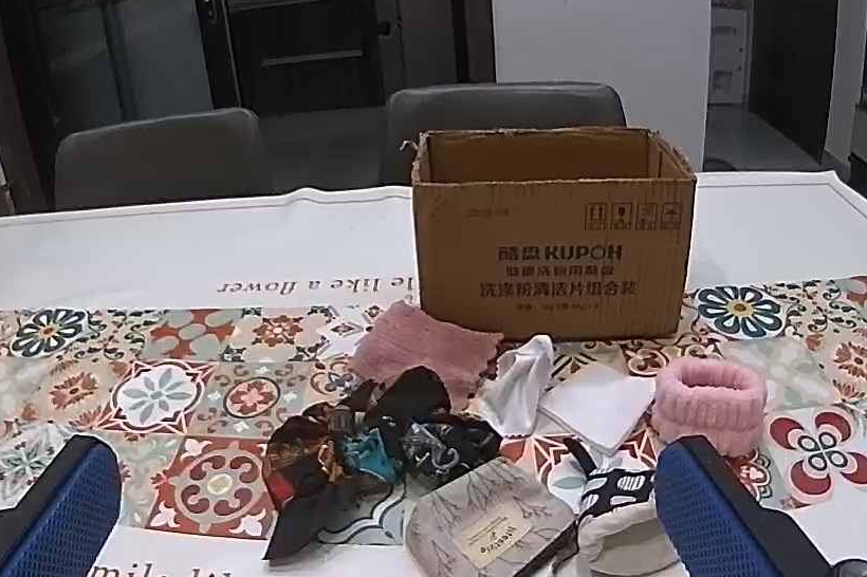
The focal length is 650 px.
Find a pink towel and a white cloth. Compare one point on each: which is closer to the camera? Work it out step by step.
Pink towel: pixel (403, 340), depth ≈ 53.6 cm
White cloth: pixel (596, 403), depth ≈ 47.9 cm
Compare the depths: 47.9 < 53.6
Closer: white cloth
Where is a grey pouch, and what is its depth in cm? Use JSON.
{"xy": [491, 526], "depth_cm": 38.5}
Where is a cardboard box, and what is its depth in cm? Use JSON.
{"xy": [543, 230], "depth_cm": 50.9}
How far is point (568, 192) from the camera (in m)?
0.491
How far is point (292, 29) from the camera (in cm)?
351.3
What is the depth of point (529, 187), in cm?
49.4
